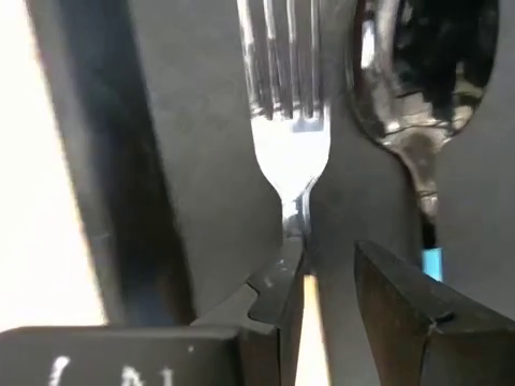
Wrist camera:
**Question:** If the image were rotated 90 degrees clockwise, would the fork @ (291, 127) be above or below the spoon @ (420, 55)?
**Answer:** above

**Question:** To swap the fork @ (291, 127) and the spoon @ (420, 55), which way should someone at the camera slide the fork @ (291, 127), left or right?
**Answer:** right

